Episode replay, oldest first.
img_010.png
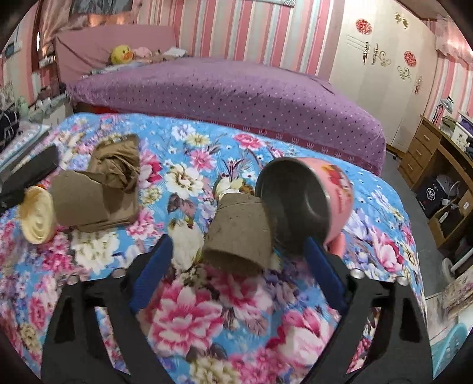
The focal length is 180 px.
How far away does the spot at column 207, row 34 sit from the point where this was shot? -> The spot at column 207, row 34 sits about 195.3 centimetres away.
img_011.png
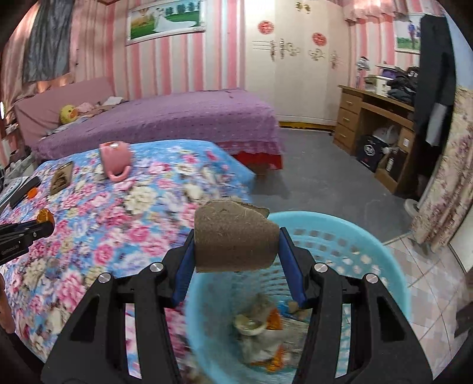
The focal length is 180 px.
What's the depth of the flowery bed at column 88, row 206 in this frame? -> Its depth is about 25.5 centimetres.
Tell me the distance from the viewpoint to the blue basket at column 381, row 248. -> 17.4 centimetres.
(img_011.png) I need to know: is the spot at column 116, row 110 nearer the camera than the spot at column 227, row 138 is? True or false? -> False.
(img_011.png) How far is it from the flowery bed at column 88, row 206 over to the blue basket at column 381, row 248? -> Best guess: 47.2 centimetres.
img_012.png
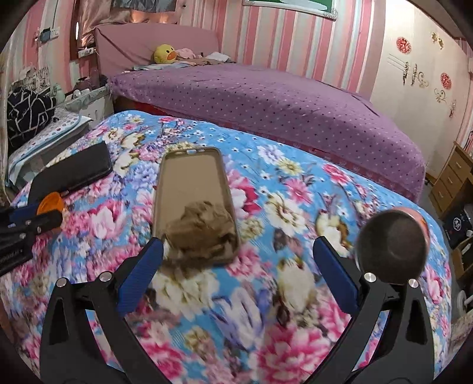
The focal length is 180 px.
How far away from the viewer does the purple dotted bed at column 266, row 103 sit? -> 71.8 centimetres.
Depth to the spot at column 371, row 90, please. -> 139.4 centimetres from the camera.
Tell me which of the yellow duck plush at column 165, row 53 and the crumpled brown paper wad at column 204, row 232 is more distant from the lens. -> The yellow duck plush is further.
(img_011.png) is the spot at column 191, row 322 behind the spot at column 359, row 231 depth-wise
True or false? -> False.
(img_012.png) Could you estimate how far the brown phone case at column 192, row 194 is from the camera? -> The depth is 18.6 centimetres.
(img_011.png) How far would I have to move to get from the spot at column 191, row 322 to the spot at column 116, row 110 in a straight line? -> Around 209.9 centimetres, point to point.
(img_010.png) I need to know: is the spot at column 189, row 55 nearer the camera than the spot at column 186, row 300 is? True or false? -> False.
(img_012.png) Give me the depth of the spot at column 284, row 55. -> It's roughly 203.4 centimetres from the lens.
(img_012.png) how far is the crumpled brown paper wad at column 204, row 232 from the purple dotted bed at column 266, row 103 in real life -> Somewhere around 73.2 centimetres.
